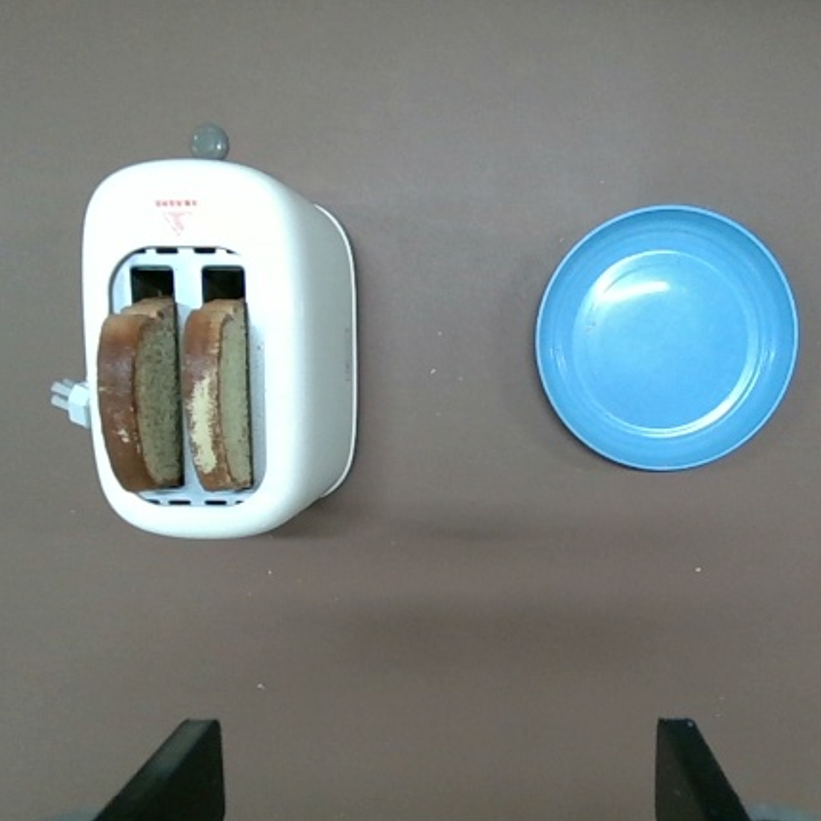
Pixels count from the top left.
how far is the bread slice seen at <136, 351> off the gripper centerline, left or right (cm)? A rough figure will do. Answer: 17 cm left.
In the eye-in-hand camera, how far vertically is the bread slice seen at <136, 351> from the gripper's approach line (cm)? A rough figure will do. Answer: 10 cm up.
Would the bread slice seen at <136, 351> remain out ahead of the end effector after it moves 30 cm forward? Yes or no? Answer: No.
